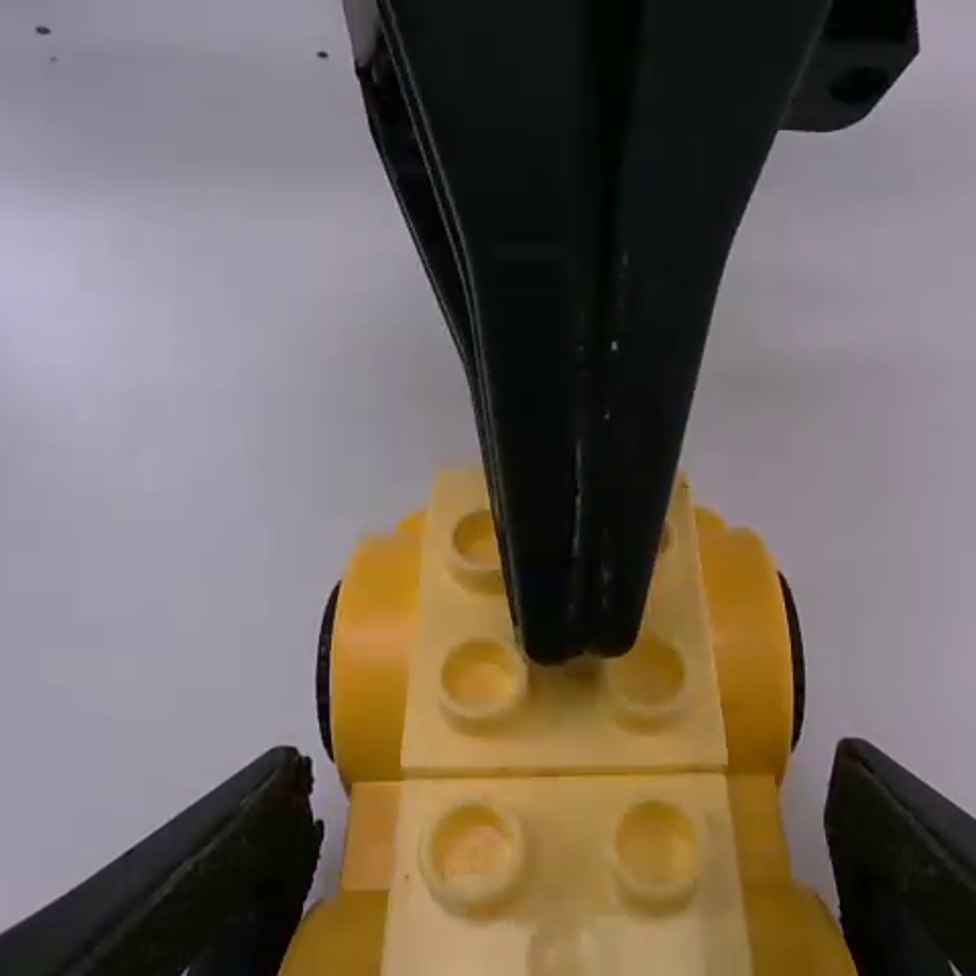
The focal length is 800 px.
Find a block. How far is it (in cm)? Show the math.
Location: (537, 875)
Opposite edges: (395, 874), (739, 874)
Span in the image = 739 - 395 = 344 px
Real span: about 2.8 cm
Distance from the camera = focal length * real span / span in the image = 800 * 2.8 / 344 = 6.5 cm
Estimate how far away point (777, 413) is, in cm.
16.2
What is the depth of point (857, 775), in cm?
8.5
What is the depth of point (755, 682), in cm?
8.0
